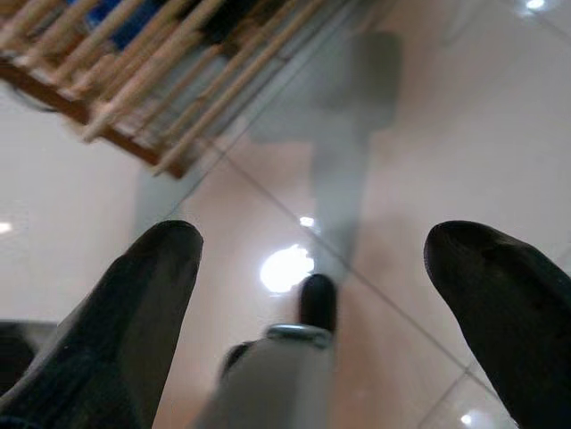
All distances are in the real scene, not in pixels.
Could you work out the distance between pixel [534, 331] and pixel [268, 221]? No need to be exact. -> 61 cm
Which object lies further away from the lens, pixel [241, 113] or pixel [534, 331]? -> pixel [241, 113]
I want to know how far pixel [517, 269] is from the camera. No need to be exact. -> 7 cm
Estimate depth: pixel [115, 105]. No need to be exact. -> 40 cm
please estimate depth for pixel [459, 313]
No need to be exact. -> 9 cm
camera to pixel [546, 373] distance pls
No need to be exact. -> 6 cm
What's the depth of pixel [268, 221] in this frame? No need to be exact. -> 67 cm
